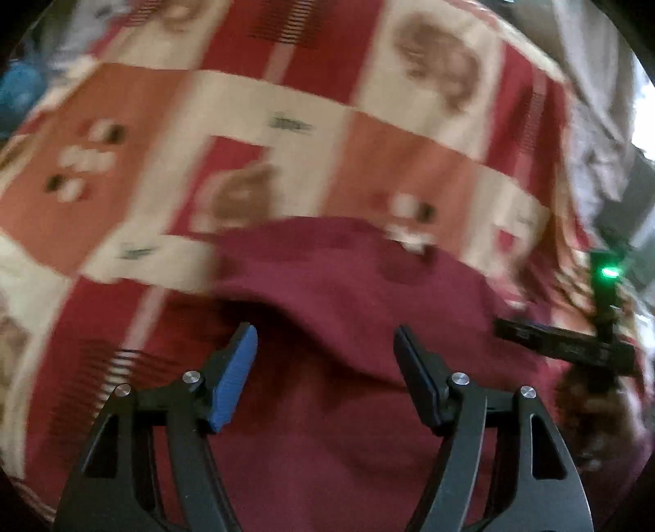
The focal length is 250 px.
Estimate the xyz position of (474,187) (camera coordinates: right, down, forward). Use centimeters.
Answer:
(25.3, -13.8, 35.8)

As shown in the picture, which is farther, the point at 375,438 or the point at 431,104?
the point at 431,104

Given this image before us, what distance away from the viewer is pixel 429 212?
1.176 feet

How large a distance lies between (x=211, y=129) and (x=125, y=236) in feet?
0.579

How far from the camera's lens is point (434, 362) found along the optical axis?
0.084 m

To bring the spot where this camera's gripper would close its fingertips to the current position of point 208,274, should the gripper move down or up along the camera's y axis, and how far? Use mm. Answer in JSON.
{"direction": "up", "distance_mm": 29}

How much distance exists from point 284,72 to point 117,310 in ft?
1.169

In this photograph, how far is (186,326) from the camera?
196 mm

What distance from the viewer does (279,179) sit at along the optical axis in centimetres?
30.9

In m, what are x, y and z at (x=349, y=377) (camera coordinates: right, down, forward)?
(0.020, 0.085, 0.185)

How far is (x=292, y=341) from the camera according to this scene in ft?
0.640

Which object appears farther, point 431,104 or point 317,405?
point 431,104

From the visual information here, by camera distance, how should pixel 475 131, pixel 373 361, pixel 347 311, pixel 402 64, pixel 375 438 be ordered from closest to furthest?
pixel 375 438
pixel 373 361
pixel 347 311
pixel 402 64
pixel 475 131

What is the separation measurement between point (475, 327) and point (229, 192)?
1.152ft

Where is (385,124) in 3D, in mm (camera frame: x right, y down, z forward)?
(86, -207, 312)

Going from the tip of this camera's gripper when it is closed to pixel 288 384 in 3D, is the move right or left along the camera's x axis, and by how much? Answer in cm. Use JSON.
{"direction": "left", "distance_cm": 2.7}

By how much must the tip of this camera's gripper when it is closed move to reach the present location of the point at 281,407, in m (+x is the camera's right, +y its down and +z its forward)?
(-0.031, 0.065, 0.031)

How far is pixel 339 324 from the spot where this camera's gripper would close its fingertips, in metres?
0.070

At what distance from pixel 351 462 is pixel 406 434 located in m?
0.049

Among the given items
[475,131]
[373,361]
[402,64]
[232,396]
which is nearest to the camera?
[232,396]

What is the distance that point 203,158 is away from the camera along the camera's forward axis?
278mm

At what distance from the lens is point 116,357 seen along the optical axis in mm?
152

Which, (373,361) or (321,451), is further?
(373,361)

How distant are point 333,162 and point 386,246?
135mm

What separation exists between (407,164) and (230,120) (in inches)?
10.13

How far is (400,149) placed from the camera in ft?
1.072

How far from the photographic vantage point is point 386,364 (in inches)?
7.59
